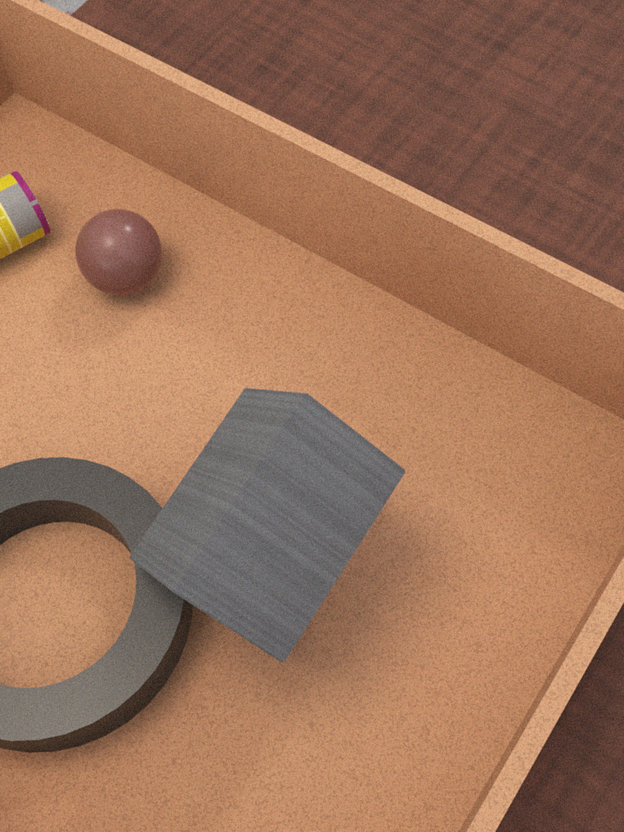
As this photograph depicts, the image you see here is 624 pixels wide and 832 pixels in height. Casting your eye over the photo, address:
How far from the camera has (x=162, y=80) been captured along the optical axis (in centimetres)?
46.9

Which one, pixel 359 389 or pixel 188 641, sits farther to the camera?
pixel 359 389

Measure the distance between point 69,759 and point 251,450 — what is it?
0.144 metres

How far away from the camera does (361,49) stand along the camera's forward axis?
1.887ft

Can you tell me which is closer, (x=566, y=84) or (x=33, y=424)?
(x=33, y=424)

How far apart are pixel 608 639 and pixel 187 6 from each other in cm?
41.2

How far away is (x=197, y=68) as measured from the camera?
57.2 centimetres

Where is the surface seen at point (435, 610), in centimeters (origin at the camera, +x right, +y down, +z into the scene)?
(5.0, 7.9, 42.5)

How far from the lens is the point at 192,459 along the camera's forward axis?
45.9cm

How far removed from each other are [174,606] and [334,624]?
0.066 metres

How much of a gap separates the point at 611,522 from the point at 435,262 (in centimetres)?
13.4

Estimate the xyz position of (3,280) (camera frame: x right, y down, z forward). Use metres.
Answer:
(-0.149, -0.065, 0.506)

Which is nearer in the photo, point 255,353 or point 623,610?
point 623,610

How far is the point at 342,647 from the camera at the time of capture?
419mm

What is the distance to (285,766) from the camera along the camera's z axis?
39.8 centimetres

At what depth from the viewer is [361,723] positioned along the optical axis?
1.328 feet

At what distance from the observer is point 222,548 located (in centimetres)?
35.0
